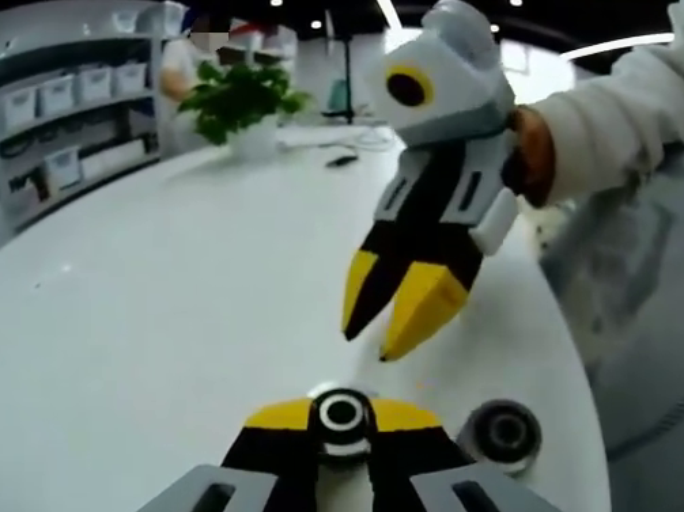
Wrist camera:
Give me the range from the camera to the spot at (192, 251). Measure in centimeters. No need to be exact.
29 cm
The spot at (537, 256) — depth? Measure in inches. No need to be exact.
11 in
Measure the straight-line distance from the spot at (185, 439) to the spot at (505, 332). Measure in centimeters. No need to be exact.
21 cm
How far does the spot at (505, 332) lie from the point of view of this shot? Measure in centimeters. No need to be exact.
18 cm
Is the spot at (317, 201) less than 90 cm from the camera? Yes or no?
Yes
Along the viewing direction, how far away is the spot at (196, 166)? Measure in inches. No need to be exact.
31 in
